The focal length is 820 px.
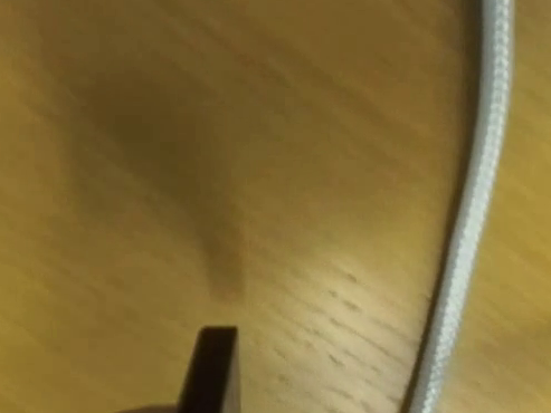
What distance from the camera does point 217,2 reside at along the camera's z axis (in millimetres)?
158

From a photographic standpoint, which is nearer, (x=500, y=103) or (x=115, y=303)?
(x=500, y=103)

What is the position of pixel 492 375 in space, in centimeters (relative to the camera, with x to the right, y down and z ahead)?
(4.9, 3.8, 18.0)

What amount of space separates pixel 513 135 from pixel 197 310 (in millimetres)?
76

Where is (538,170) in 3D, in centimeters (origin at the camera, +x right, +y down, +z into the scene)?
(5.3, -0.7, 16.5)

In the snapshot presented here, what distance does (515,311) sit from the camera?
175 millimetres

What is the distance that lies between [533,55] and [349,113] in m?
0.037

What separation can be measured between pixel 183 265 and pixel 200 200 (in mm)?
15

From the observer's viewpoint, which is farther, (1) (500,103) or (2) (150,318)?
(2) (150,318)

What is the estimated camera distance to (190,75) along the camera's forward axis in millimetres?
162

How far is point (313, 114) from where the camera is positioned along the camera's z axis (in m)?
0.164

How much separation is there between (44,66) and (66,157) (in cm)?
1.9

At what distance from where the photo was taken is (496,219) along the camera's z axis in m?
0.169

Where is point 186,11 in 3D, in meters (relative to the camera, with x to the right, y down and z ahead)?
(-0.017, -0.037, 0.159)

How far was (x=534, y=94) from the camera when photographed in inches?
6.30

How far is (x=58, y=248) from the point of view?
0.576 ft

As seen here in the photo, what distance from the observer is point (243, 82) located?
0.532 feet

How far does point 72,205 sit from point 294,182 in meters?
0.047

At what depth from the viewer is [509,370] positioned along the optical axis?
180mm
